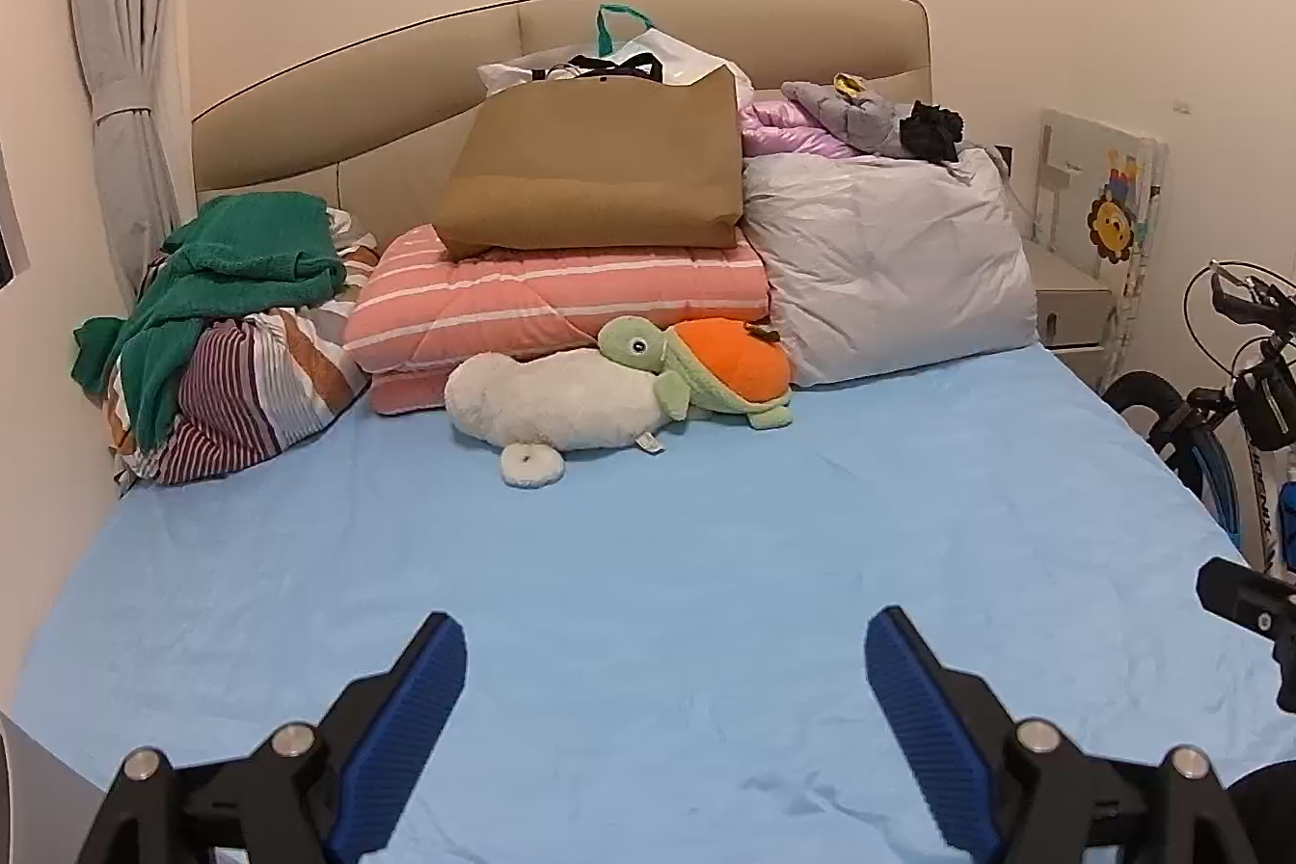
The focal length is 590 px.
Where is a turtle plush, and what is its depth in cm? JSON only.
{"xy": [733, 365], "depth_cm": 72.1}
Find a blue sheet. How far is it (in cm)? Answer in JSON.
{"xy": [668, 805], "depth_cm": 38.7}
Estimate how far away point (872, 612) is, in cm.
51.2
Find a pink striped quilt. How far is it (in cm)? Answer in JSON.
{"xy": [427, 313], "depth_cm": 74.4}
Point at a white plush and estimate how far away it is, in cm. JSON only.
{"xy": [572, 400], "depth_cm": 69.0}
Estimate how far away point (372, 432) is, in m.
0.82
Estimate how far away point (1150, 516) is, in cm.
54.9
